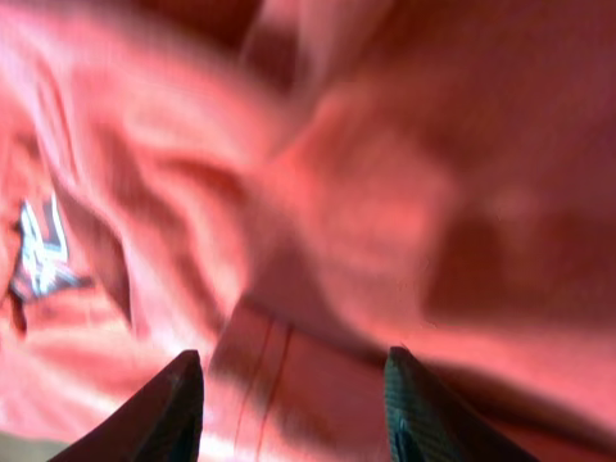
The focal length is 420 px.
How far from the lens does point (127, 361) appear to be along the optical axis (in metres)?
0.201

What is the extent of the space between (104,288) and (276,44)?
120mm

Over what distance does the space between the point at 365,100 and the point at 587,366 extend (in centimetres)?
9.3

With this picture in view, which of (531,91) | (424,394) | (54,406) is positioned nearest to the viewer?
(424,394)

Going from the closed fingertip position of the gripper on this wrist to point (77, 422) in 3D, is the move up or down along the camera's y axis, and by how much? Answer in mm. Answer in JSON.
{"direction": "down", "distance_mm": 81}

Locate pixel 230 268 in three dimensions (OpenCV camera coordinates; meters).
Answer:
(-0.026, 0.012, 0.136)

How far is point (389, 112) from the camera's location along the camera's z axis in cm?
11.1

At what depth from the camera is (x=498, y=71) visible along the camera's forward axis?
0.101 m

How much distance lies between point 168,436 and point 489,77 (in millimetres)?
104

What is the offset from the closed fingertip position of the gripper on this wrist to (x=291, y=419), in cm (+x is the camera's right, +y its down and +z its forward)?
(-0.1, 2.1, 2.8)

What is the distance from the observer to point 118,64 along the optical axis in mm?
114

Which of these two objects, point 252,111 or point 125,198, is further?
point 125,198

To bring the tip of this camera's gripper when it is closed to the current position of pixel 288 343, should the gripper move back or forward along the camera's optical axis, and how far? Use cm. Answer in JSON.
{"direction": "forward", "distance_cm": 3.9}

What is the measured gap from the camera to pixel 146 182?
0.131 metres

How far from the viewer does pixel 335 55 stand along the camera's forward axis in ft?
0.352

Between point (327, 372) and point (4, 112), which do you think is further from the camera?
point (4, 112)

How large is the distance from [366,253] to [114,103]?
8.8cm

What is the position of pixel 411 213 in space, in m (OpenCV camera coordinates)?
(0.029, -0.005, 0.119)

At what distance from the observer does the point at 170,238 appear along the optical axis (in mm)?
135

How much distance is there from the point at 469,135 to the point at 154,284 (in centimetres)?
10.9

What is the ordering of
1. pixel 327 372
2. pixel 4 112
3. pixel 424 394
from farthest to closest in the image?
1. pixel 4 112
2. pixel 327 372
3. pixel 424 394

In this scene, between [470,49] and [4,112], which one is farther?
[4,112]

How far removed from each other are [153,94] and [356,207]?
0.217 ft

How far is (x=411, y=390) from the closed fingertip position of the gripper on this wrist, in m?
0.030

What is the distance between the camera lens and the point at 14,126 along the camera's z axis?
164 mm

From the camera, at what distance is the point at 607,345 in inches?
4.38

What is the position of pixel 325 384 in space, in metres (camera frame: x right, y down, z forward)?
(0.005, 0.047, 0.129)
